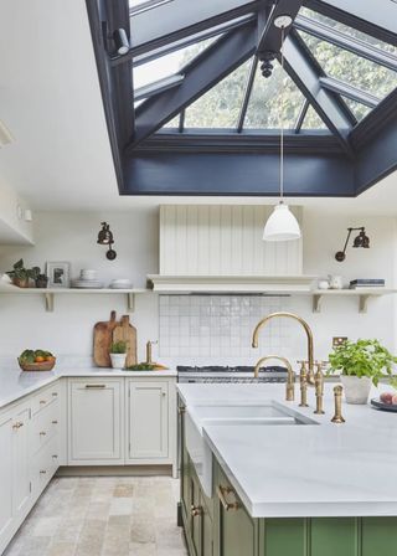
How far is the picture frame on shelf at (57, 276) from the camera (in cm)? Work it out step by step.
Edge pixels: (57, 261), (57, 287)
Actual size ≈ 24.7 cm
Size in the image = 287 − 261 = 26 px
Focal length ≈ 540 px
Depth = focal length × actual size / size in the image = 540 × 24.7 / 26 = 513.0 cm
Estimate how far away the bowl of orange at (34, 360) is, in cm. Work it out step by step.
Edge pixels: (17, 360), (56, 360)
Actual size ≈ 32.2 cm
Size in the image = 56 − 17 = 39 px
Depth = focal length × actual size / size in the image = 540 × 32.2 / 39 = 445.8 cm
